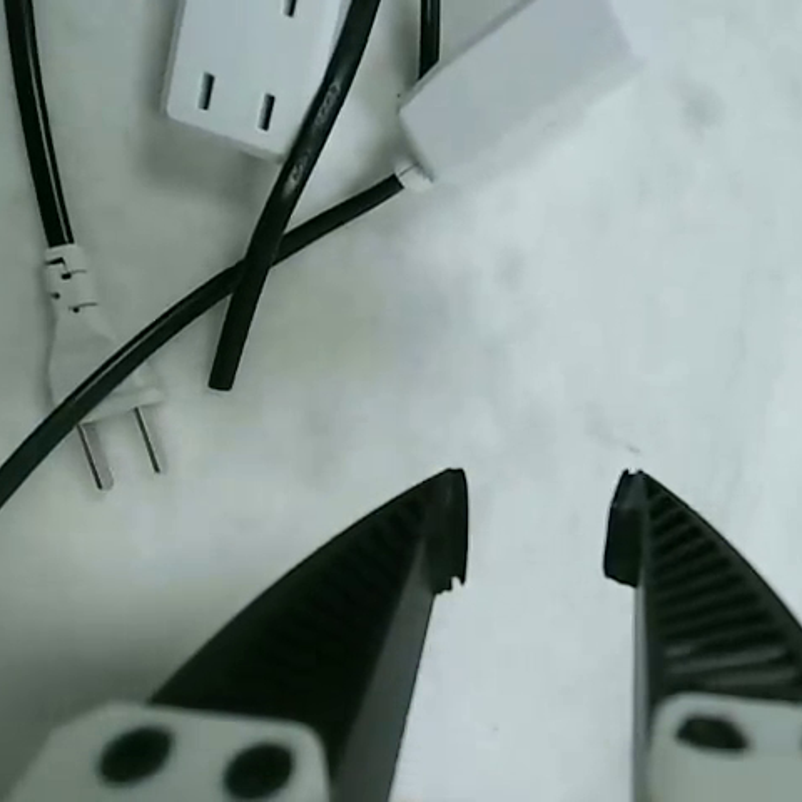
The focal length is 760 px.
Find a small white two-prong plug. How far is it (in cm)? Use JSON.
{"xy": [86, 341], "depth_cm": 17.1}
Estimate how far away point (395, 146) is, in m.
0.172
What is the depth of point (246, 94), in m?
0.156
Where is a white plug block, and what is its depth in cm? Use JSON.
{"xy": [248, 59], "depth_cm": 15.6}
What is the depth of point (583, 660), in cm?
19.0
